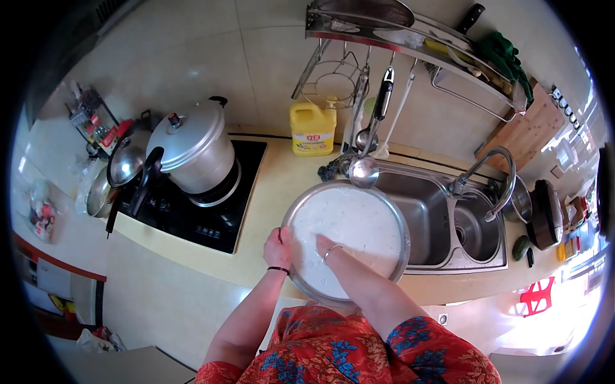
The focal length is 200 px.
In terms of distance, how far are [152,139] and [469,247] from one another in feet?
4.399

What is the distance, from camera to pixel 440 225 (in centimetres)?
67.0

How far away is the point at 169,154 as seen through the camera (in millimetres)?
400

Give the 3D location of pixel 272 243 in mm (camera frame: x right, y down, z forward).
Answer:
(-91, 118, 451)

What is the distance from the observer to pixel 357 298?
0.340 meters

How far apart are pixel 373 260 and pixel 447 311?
135.7 cm

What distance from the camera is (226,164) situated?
54.1 centimetres

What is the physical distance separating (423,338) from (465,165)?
2.701ft

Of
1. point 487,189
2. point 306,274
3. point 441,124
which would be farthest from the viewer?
point 487,189

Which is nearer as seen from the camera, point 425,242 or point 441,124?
point 441,124

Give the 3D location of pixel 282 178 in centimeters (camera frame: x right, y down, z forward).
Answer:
(-10.3, -5.2, 69.4)

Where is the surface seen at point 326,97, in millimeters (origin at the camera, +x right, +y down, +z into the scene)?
(43, -273, 516)

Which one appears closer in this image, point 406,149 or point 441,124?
point 441,124

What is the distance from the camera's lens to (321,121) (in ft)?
1.900

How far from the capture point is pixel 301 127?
0.595 metres

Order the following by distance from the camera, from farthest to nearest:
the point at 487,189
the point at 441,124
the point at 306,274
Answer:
the point at 487,189 > the point at 441,124 > the point at 306,274

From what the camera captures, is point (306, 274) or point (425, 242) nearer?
point (306, 274)

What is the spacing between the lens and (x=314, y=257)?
476mm

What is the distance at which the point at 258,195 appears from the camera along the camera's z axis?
2.171 feet

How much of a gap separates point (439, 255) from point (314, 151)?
61.3cm

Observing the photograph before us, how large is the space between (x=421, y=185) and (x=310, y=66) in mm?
648

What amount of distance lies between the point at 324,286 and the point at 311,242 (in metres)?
0.119

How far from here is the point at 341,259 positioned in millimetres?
412
